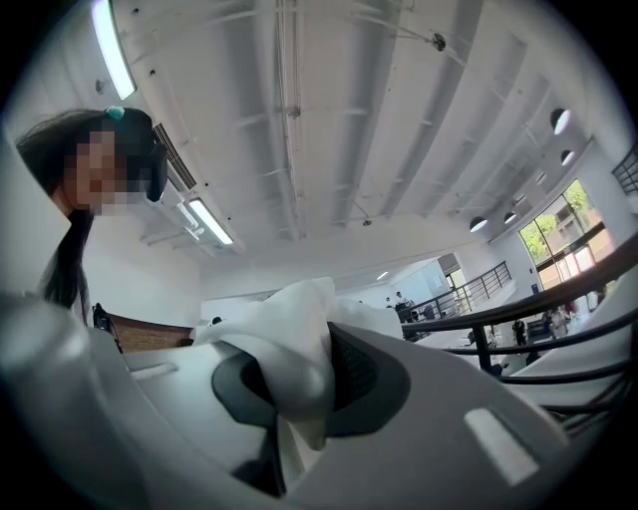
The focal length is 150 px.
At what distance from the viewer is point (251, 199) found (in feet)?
8.68

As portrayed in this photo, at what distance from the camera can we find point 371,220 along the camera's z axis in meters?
3.01

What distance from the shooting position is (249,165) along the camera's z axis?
2069 millimetres

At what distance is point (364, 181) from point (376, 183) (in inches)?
18.10

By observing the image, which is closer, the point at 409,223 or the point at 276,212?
the point at 276,212

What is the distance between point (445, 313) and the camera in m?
3.70

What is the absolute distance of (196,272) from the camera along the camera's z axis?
3.35 metres

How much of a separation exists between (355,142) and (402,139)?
0.99 m

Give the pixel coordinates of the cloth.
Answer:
(290, 330)

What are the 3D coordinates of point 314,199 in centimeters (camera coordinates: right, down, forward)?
(-5.9, -107.2, 313.1)

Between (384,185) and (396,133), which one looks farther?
(384,185)

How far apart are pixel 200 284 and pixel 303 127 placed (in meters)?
4.29

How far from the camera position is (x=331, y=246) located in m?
3.97

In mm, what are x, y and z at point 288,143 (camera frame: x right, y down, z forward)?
(-391, -1446, 1794)

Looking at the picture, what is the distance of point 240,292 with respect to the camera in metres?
3.47

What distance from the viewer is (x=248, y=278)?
3597 mm

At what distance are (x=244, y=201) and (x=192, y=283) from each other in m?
2.55

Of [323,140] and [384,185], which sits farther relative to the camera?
[384,185]
